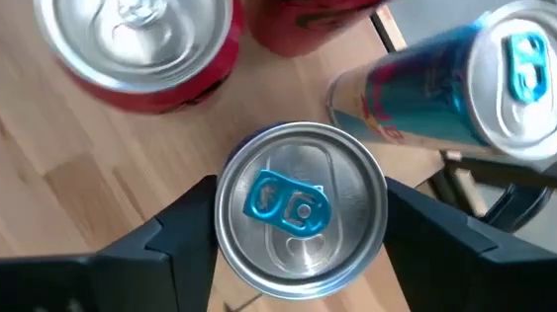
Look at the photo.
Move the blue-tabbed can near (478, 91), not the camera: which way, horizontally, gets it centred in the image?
left
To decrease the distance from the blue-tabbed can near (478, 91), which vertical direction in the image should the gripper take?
up
